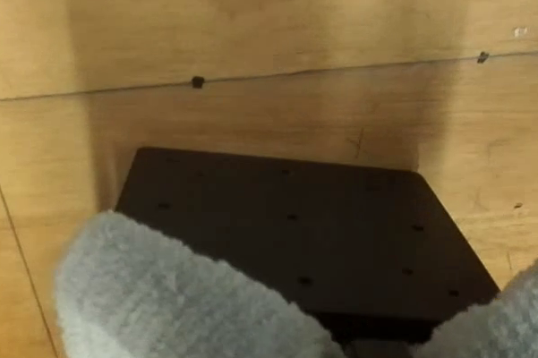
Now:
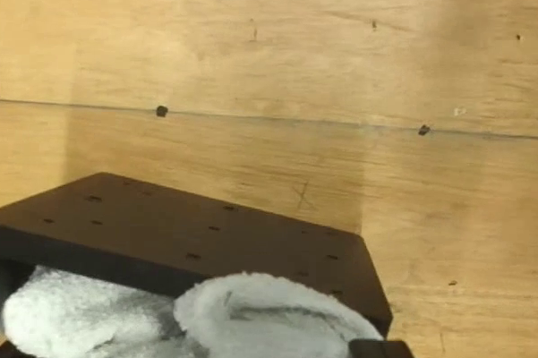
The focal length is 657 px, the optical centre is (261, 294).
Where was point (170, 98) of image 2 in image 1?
[205, 66]
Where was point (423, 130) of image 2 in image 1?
[482, 57]
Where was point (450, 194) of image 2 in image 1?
[512, 119]
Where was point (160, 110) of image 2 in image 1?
[196, 81]
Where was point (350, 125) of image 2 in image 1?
[403, 64]
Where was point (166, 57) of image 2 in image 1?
[193, 22]
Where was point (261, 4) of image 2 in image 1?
out of view
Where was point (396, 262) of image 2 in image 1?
[459, 196]
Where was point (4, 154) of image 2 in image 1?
[34, 154]
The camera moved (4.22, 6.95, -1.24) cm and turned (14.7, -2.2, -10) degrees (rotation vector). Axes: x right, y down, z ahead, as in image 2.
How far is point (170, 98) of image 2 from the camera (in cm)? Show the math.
In image 1: (205, 66)
Lens distortion: small
With the camera's turn undone = (205, 66) rotated by (-14.7, 2.2, 10) degrees = (257, 239)
Shift in y = 239 - 98 = 141 px
Pixels from centre = 239 - 294 = -55 px
Depth = (focal length * move down - pixels from centre * move ahead) / shift = (657 * 6.95 - (-55) * (-1.24)) / 141 = (4566.15 - 68.2) / 141 = 4497.95 / 141 = 31.9 cm
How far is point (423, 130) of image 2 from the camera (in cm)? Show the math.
In image 1: (482, 57)
Lens distortion: small
With the camera's turn undone = (482, 57) rotated by (-14.7, 2.2, 10) degrees = (521, 274)
Shift in y = 274 - 130 = 144 px
Pixels from centre = 274 - 294 = -20 px
Depth = (focal length * move down - pixels from centre * move ahead) / shift = (657 * 6.95 - (-20) * (-1.24)) / 144 = (4566.15 - 24.8) / 144 = 4541.35 / 144 = 31.5 cm
